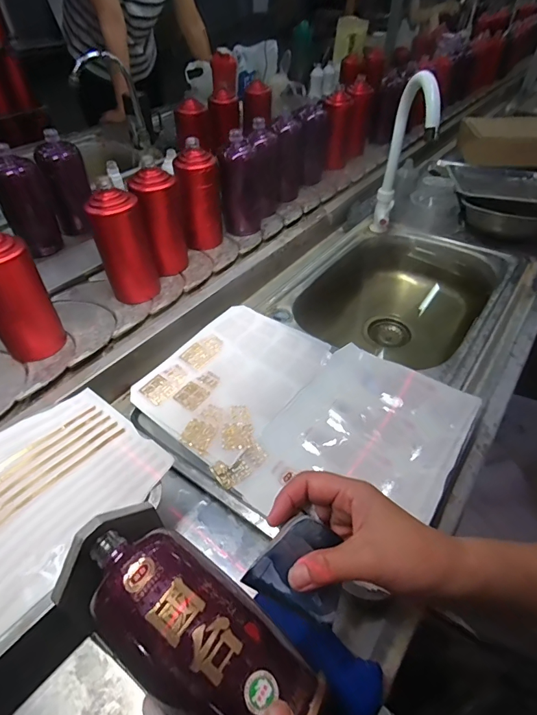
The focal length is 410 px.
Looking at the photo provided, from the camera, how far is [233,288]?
717mm

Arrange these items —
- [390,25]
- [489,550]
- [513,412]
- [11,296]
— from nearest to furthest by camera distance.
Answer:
1. [489,550]
2. [11,296]
3. [513,412]
4. [390,25]

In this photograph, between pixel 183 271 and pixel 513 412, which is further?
pixel 513 412

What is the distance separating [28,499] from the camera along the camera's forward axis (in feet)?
1.357

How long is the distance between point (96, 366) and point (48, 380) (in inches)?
2.50

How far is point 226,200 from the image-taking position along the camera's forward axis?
0.817 metres

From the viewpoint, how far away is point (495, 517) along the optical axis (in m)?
1.034

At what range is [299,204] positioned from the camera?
95.7cm

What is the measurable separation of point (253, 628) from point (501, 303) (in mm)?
646

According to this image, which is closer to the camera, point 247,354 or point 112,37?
point 247,354

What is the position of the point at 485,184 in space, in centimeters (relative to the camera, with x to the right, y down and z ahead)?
(56.4, -45.1, 105.5)

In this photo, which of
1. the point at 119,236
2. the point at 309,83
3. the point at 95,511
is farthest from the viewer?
the point at 309,83

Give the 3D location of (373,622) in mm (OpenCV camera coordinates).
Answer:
(94, 237, 363)

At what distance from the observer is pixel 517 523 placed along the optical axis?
3.374ft

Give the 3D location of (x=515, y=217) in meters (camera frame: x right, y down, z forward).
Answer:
(0.483, -0.275, 0.796)

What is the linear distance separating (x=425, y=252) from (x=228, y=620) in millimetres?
844

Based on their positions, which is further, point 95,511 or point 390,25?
point 390,25

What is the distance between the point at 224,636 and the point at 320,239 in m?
0.802

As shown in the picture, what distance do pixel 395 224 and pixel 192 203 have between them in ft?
1.500

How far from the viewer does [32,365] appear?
58.4 centimetres

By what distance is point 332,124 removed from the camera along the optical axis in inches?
40.50

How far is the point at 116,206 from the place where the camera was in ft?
1.955

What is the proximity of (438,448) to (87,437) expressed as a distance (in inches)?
15.76
